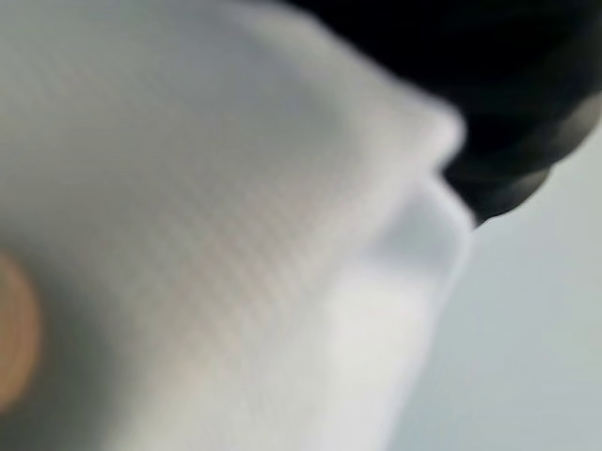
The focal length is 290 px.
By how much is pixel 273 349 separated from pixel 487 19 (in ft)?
0.429

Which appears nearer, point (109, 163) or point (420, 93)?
point (109, 163)

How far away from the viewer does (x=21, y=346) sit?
0.067 m

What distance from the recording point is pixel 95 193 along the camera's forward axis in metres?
0.073

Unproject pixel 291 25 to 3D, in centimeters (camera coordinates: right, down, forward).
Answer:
(-0.5, -6.7, 9.1)

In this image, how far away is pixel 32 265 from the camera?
66 mm

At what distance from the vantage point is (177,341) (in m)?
0.073

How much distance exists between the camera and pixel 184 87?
84mm

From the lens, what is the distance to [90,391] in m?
0.071

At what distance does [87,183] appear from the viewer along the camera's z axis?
7.3 cm

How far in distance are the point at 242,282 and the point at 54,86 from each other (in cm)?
6.9

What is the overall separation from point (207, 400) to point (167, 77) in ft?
0.293

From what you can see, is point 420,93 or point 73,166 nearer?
point 73,166

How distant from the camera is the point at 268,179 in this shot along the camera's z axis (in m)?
0.083

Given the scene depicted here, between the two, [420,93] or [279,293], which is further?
[420,93]

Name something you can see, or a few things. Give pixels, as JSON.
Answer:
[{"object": "duvet cloth", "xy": [235, 235]}]

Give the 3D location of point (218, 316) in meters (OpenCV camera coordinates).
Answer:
(-0.023, 0.019, 0.076)
